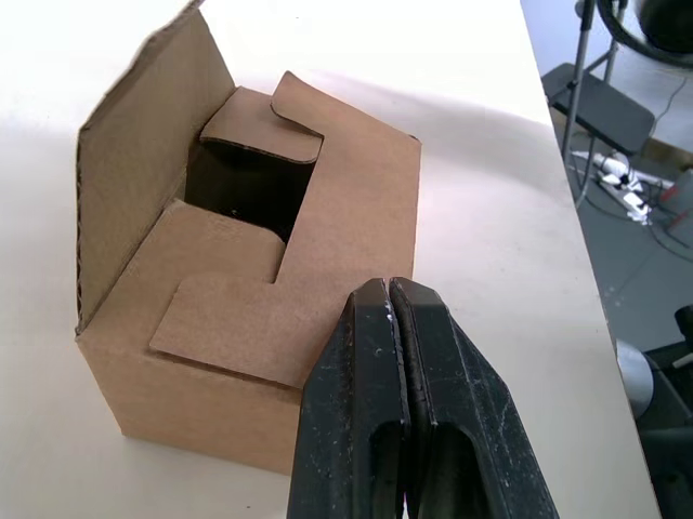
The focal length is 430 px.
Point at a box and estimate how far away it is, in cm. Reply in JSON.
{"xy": [253, 264], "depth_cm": 10.1}
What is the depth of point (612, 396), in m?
0.190
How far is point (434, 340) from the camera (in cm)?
6.8
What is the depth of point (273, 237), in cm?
10.7
